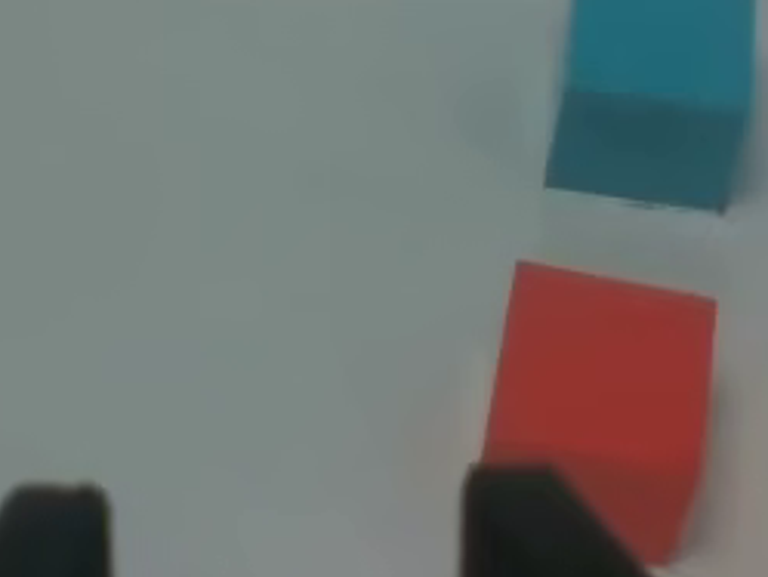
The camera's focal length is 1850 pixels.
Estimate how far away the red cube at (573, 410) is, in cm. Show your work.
Real span ~ 3.9 cm
Endpoints: (496, 397), (708, 435)
Span in pixels = sqrt((708 - 496)**2 + (435 - 397)**2) = 215 px
Depth = focal length * real span / span in pixels = 1850 * 3.9 / 215 = 33.6 cm
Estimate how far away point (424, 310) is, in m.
0.409
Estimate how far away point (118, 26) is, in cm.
46.1
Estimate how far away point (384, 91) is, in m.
0.447
